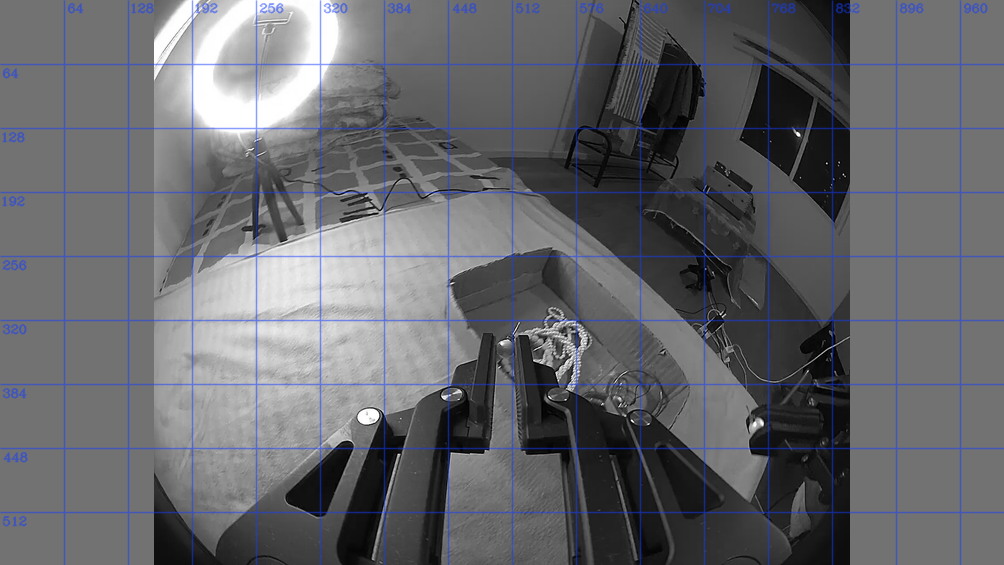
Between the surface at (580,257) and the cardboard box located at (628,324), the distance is 192 mm.
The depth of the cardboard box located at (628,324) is 297 mm.
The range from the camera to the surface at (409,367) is 263 mm.
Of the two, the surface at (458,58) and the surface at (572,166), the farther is the surface at (572,166).
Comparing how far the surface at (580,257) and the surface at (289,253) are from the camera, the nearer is the surface at (289,253).
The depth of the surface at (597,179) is 1714 mm.
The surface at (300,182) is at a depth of 538 mm.
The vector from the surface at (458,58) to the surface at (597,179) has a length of 1219 mm.
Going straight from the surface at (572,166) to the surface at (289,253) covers 2052 mm.
